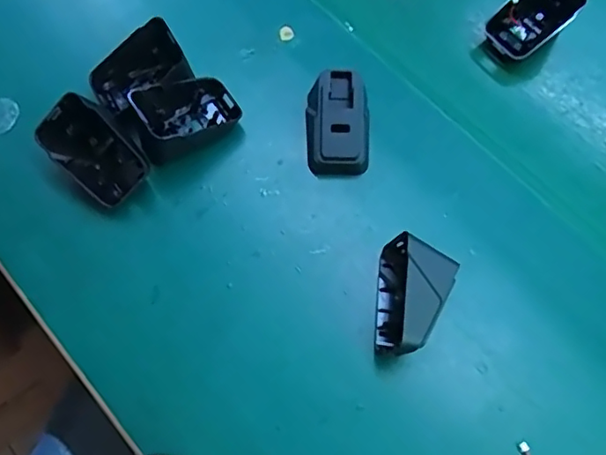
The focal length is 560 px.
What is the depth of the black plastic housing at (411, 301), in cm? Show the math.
Edge pixels: (429, 244), (376, 353)
Physical size ≈ 7.2 cm
Size in the image = sqrt((429 - 376)^2 + (353 - 244)^2) = 121 px
Depth = focal length * physical size / size in the image = 560 * 7.2 / 121 = 33.3 cm
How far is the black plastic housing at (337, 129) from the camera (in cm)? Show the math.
Edge pixels: (337, 69), (337, 176)
Physical size ≈ 7.2 cm
Size in the image = 176 - 69 = 107 px
Depth = focal length * physical size / size in the image = 560 * 7.2 / 107 = 37.7 cm
